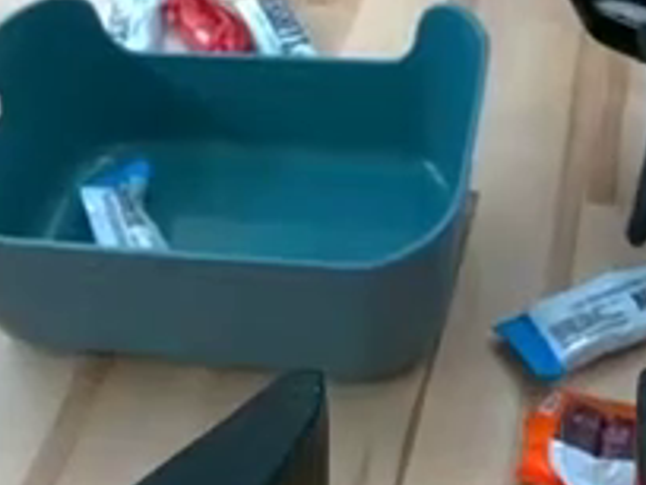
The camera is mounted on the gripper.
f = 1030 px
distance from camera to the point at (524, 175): 440 mm
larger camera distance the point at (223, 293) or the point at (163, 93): the point at (163, 93)
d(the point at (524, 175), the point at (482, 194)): 22 mm
